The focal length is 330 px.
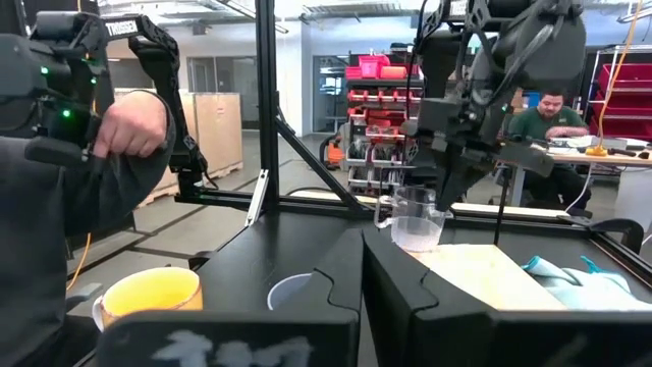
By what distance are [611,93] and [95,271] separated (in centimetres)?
477.2

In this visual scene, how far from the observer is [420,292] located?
64 mm

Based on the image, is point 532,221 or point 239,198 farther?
point 239,198

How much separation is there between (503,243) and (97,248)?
266.1 cm

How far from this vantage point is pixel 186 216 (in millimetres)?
3013

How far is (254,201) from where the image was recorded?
76.0 centimetres

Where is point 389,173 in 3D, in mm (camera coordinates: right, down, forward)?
(441, -89, 2316)

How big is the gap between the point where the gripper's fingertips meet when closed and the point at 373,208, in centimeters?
68.4

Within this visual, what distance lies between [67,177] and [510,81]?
63.6 cm

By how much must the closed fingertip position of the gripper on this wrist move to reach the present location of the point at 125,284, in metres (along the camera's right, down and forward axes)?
(-0.203, 0.076, 0.206)

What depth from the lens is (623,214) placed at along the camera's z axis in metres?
2.87

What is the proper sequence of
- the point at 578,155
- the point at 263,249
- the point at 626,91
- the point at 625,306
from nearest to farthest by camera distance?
the point at 625,306
the point at 263,249
the point at 578,155
the point at 626,91

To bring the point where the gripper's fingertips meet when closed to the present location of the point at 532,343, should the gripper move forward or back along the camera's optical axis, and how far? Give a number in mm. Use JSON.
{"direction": "back", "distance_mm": 74}

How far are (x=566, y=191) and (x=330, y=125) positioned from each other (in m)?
3.25

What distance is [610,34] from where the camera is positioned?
4.15 meters

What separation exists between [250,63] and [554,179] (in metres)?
3.97

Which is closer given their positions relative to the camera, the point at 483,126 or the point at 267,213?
the point at 483,126

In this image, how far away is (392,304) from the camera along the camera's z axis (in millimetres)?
70

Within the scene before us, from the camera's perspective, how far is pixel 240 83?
474.8 centimetres

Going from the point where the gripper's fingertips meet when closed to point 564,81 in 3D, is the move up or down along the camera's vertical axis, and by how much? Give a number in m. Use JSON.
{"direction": "up", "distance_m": 0.117}

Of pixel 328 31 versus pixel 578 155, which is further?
pixel 328 31

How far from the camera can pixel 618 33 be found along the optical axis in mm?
4132

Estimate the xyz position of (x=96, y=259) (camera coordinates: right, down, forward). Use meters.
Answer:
(-1.545, 0.488, 2.203)

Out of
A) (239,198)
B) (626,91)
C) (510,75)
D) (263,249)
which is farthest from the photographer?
(626,91)

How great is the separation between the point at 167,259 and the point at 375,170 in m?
1.53

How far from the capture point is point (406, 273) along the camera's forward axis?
0.237 ft

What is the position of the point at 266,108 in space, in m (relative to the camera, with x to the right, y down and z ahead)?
(-0.137, -0.178, 0.756)
